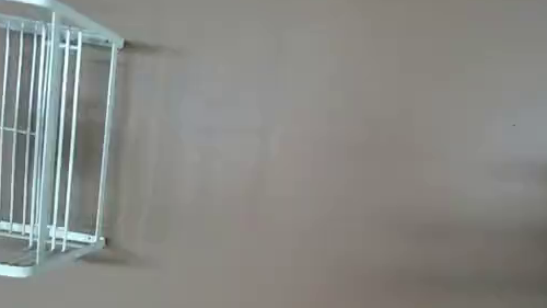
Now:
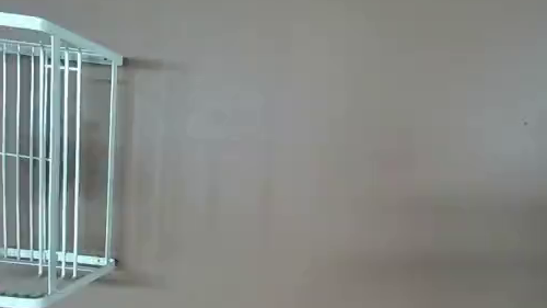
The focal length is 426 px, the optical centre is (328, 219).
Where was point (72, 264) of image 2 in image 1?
[62, 240]
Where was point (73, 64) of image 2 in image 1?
[74, 43]
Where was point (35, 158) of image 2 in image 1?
[32, 133]
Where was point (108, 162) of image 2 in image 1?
[104, 142]
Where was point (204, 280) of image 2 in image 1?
[191, 263]
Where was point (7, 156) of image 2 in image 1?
[5, 130]
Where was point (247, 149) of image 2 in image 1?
[240, 137]
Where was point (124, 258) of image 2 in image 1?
[113, 237]
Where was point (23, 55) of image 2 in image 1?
[26, 33]
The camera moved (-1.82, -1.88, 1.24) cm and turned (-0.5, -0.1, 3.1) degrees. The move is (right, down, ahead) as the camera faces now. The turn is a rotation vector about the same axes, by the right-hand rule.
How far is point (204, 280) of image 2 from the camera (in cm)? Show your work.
In image 1: (191, 263)
Lens distortion: small
Without the rotation = (191, 263) rotated by (0.5, 0.1, -3.1) degrees = (194, 267)
Shift in y = 267 - 280 = -13 px
Pixels from centre = 267 - 219 = 48 px
Depth = (focal length * move down - pixels from centre * move ahead) / shift = (426 * (-1.88) - 48 * 1.24) / (-13) = (-800.88 - 59.52) / (-13) = -860.4 / (-13) = 66.2 cm
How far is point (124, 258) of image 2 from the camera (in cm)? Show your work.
In image 1: (113, 237)
Lens distortion: small
Without the rotation = (113, 237) rotated by (0.5, 0.1, -3.1) degrees = (115, 245)
Shift in y = 245 - 258 = -13 px
Pixels from centre = 245 - 219 = 26 px
Depth = (focal length * move down - pixels from centre * move ahead) / shift = (426 * (-1.88) - 26 * 1.24) / (-13) = (-800.88 - 32.24) / (-13) = -833.12 / (-13) = 64.1 cm
